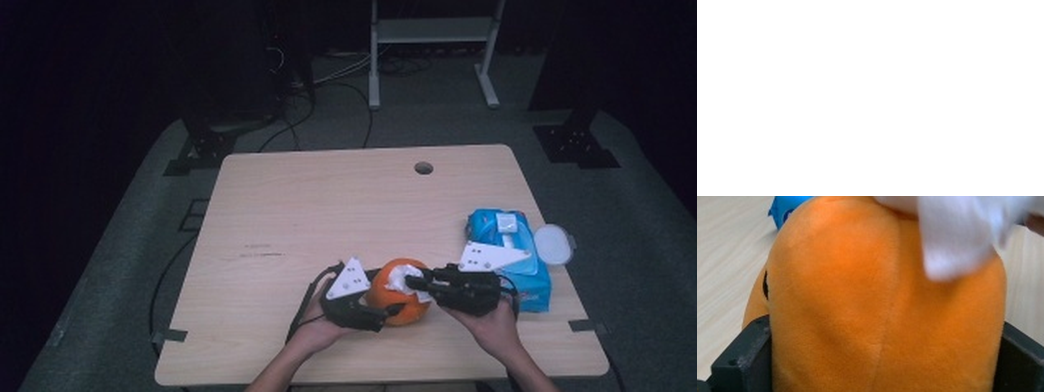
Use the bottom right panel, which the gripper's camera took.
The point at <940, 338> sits 6.9 cm from the camera.
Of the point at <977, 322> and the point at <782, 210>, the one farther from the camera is the point at <782, 210>.
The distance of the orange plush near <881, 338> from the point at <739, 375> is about 3.4 cm.
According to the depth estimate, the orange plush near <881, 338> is 6.7 cm from the camera.
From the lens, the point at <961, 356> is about 7.1 cm away.
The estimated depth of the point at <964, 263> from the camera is 7.0 cm.
